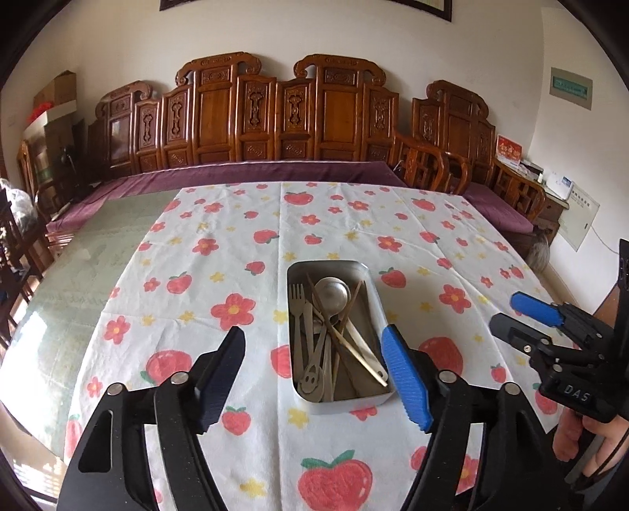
Please determine how far apart the strawberry cloth at x=433, y=243 and the point at x=267, y=334 are. Answer in m. Round it. Digits only. 0.42
camera to the strawberry cloth at x=433, y=243 longer than camera to the point at x=476, y=221? Return a boolean. false
please estimate depth for the point at x=495, y=261
Answer in m. Round it. Digits only. 0.49
what's the real distance the point at x=476, y=221 to the point at x=326, y=323
Answer in m. Round it. Digits only. 0.64
